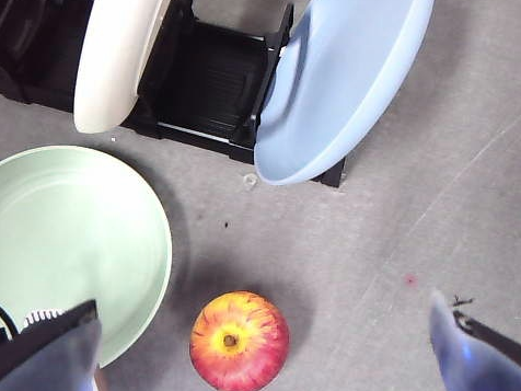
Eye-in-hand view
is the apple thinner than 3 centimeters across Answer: No.
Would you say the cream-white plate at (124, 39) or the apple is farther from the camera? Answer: The apple.
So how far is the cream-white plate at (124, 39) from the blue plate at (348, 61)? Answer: Approx. 16.5 centimeters.
